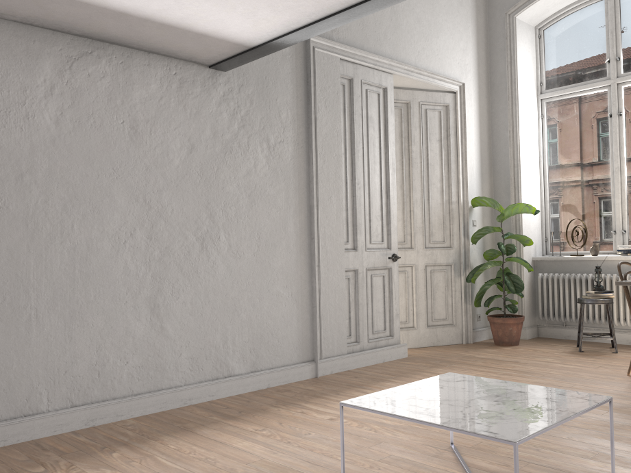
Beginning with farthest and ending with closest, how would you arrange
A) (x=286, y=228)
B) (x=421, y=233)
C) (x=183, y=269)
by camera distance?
(x=421, y=233) > (x=286, y=228) > (x=183, y=269)

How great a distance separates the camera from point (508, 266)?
7.10m

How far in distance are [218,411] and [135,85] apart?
2276 mm

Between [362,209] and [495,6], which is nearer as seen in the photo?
[362,209]

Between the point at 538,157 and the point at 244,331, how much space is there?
14.8 ft

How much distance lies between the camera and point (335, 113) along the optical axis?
545 centimetres

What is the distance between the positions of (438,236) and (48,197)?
13.8ft

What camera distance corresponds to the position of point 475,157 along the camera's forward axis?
702 centimetres

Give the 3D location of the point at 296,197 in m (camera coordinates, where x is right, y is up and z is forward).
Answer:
(-0.16, 0.33, 5.09)

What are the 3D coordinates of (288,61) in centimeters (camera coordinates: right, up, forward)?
(-23, 146, 508)

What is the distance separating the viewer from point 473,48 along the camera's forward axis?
7.05 m

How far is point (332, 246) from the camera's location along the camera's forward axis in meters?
5.36

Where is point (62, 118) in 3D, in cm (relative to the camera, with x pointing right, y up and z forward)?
(-157, 73, 378)

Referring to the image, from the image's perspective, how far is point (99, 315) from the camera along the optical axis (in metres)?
3.90

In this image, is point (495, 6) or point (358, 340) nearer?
point (358, 340)

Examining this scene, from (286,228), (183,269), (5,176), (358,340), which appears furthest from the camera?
(358,340)

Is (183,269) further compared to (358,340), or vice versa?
(358,340)

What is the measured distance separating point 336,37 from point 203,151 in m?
1.84

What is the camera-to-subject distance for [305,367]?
5.06 metres

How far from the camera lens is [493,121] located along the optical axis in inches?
285

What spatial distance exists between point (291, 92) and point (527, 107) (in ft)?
11.2

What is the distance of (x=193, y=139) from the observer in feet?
14.5

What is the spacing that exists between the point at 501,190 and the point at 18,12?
5.41 m
